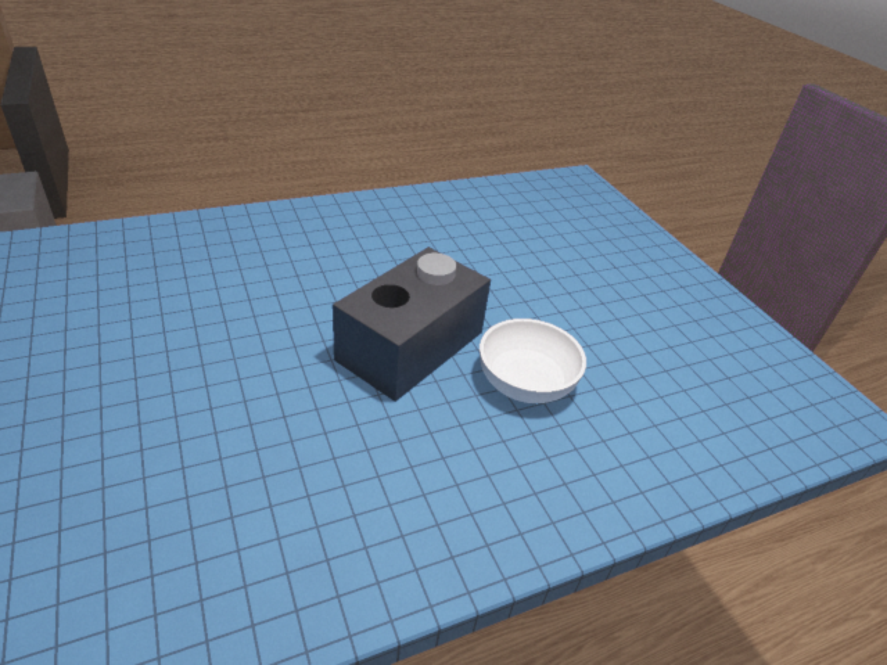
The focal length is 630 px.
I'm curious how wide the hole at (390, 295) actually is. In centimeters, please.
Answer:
3.5 centimetres.
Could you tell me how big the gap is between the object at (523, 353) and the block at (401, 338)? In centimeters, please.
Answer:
2.2 centimetres.
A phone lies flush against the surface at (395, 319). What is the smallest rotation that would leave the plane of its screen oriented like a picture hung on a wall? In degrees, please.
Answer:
90°.
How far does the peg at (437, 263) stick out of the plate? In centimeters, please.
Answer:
1.1 centimetres.
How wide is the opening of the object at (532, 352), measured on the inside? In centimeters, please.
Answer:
9.2 centimetres.
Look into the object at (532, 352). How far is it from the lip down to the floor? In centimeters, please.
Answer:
2.7 centimetres.
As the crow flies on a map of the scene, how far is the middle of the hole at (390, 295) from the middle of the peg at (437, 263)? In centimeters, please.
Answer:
5.7 centimetres.
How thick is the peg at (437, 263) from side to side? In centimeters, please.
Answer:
3.7 centimetres.
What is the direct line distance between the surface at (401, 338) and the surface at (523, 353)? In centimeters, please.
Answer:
14.6 centimetres.
